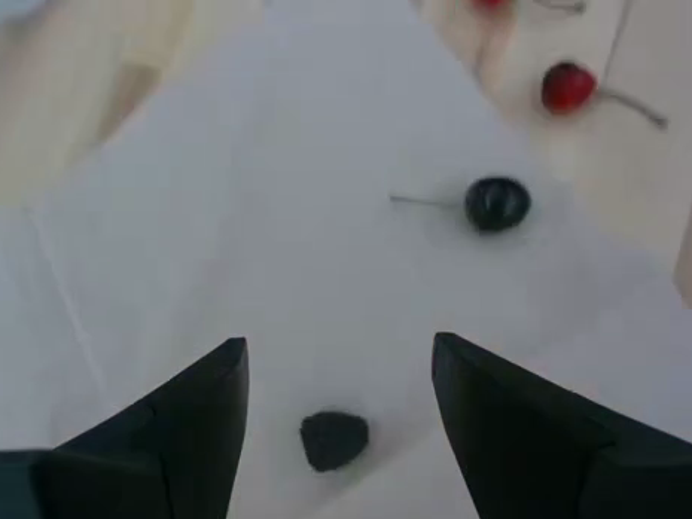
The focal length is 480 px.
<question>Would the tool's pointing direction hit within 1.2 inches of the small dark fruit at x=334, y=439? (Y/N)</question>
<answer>N</answer>
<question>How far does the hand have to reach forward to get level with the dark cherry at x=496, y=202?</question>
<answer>Close to 9.5 centimeters.</answer>
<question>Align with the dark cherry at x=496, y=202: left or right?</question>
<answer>Right, that's it.</answer>
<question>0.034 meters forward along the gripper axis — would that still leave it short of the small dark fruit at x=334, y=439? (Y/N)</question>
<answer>Y</answer>
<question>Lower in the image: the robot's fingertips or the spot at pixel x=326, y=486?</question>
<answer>The spot at pixel x=326, y=486 is lower in the image.</answer>
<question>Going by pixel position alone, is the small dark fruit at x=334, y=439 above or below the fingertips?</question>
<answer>In the camera image, the small dark fruit at x=334, y=439 is below the fingertips.</answer>
